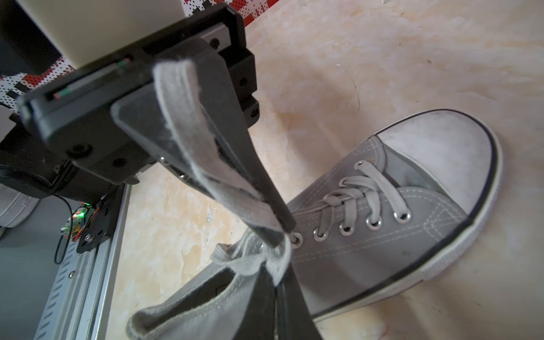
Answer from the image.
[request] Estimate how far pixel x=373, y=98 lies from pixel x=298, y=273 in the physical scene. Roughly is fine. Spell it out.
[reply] one hundred eighty-five millimetres
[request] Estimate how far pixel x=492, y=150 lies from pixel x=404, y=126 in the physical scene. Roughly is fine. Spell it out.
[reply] forty-seven millimetres
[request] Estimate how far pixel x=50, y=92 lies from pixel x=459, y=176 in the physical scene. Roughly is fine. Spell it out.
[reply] two hundred millimetres
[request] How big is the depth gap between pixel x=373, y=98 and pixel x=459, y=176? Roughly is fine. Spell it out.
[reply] one hundred millimetres
